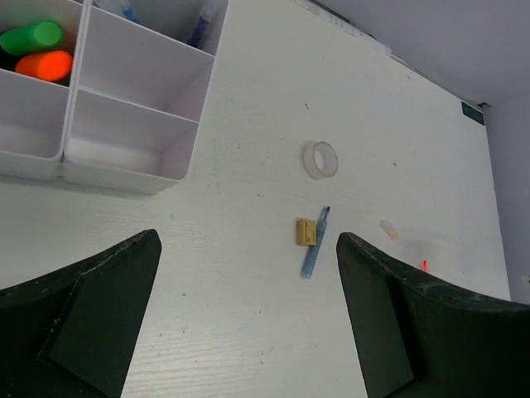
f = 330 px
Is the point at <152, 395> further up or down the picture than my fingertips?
The point at <152, 395> is further down in the picture.
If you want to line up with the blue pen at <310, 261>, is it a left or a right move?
Right, that's it.
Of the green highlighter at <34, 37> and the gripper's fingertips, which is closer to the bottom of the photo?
The gripper's fingertips are closer to the bottom edge than the green highlighter at <34, 37>.
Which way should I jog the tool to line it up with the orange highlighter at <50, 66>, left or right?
Easy: left.
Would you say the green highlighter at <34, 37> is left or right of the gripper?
Should be left.
